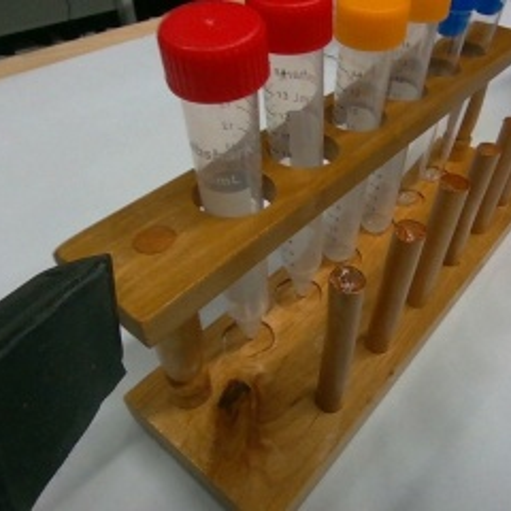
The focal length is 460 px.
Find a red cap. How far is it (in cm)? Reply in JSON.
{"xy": [213, 41], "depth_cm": 8.5}
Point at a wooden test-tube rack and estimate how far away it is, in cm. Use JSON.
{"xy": [254, 439], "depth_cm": 14.6}
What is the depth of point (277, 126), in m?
0.125
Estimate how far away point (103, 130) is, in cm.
31.8
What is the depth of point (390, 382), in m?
0.171
